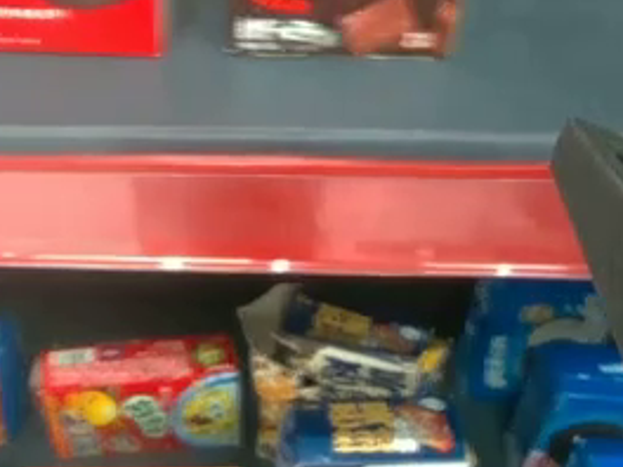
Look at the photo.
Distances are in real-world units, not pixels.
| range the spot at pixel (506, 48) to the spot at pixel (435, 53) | 3.4cm |
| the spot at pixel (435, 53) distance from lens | 32.5cm |
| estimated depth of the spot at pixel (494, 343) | 63.8cm |
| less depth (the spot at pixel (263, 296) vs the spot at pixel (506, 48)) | the spot at pixel (506, 48) |
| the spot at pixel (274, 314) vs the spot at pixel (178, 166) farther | the spot at pixel (274, 314) |
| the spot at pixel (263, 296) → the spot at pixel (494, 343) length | 18.7cm |
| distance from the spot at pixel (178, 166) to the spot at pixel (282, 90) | 5.8cm |
